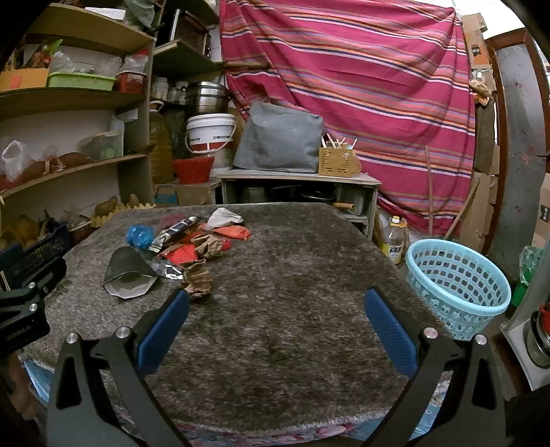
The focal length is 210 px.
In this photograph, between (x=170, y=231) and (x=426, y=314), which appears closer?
(x=426, y=314)

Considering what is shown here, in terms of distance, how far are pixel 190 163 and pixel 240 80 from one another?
0.741 metres

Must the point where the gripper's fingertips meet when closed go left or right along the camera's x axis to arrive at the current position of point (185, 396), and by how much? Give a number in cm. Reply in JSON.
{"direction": "left", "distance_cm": 8.0}

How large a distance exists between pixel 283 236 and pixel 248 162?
827 mm

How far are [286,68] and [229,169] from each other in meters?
0.749

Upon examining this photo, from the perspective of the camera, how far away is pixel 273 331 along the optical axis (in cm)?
20.8

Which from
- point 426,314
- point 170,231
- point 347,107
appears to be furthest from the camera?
point 347,107

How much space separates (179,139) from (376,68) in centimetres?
134.3

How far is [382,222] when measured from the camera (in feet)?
4.219

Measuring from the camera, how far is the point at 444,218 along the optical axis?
4.072ft

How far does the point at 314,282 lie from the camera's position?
29.3cm

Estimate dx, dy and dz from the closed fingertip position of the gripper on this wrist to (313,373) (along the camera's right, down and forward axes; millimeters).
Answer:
(33, 98, 28)

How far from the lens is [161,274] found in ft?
1.003

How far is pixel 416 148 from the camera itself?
3.712 ft

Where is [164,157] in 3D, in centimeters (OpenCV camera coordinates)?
(-63.2, -39.1, 104.2)

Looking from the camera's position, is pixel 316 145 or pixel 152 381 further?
pixel 316 145

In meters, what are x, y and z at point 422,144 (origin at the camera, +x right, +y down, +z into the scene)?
(1.007, -0.560, 1.113)

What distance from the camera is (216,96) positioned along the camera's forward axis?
104.1 cm

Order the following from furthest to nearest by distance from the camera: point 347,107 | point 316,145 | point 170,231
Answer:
point 347,107 → point 316,145 → point 170,231

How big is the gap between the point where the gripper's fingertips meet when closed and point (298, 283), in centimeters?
17.2

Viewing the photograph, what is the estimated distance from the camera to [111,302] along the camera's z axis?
0.744ft

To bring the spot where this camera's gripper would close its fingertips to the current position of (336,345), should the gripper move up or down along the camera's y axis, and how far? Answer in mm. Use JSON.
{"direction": "down", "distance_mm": 86}

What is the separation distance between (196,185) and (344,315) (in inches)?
35.31

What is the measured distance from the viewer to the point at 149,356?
2.39 inches

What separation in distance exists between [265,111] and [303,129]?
23.2cm

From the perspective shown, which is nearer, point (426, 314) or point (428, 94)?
point (426, 314)

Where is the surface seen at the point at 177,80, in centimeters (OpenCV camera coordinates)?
(-70.4, -104.2, 113.2)
